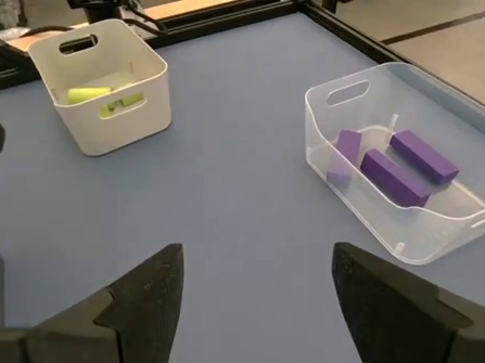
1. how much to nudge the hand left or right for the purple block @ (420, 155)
20.0 cm to the right.
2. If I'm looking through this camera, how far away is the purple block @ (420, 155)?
37.3 cm.
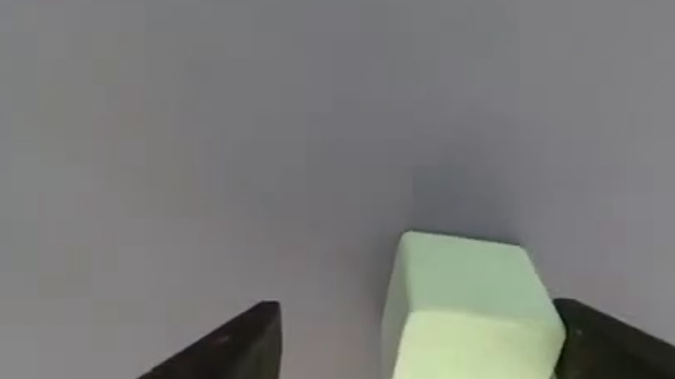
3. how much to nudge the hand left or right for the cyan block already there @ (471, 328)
0.9 cm to the right.
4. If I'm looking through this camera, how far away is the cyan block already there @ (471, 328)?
9.4 cm.
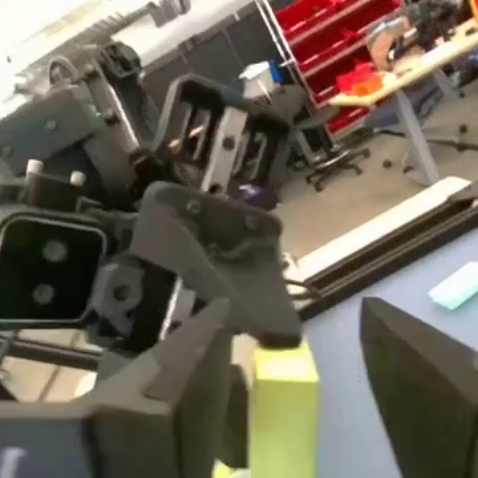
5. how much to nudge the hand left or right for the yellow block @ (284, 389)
0.3 cm to the left.
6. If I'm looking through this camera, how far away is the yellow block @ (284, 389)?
10.0 cm.
